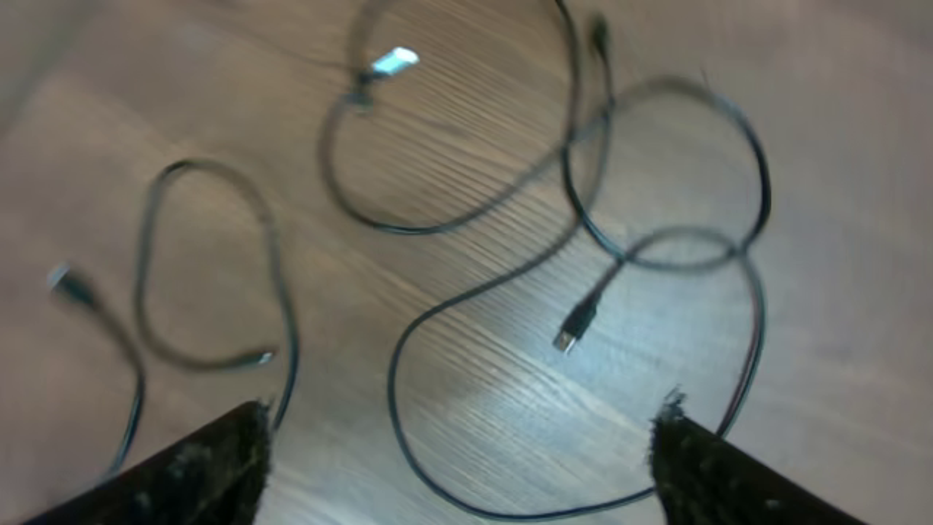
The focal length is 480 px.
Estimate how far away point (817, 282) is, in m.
0.357
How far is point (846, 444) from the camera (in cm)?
34.3
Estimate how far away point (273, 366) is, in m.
0.358
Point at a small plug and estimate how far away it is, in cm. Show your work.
Pixel: (578, 321)
Edges: (558, 350), (595, 294)
Size in the image = sqrt((595 - 558)**2 + (350 - 294)**2) = 67 px
Actual size ~ 5.1 cm
Depth = focal length * actual size / size in the image = 480 * 5.1 / 67 = 36.5 cm
